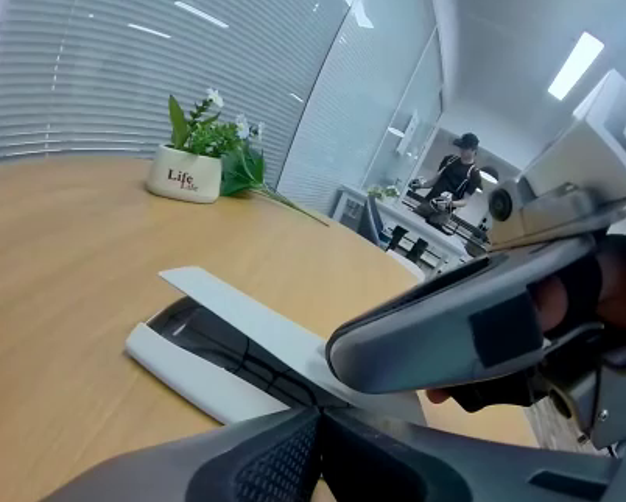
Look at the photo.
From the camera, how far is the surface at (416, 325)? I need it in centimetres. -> That's 7.6 cm.
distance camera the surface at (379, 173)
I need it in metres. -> The depth is 2.647 m.
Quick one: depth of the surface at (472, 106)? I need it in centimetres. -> It's 365.0 cm away.
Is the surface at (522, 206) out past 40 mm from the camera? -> Yes
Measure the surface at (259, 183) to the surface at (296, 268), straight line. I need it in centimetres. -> approx 33.4 cm
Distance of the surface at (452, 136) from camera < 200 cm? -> No
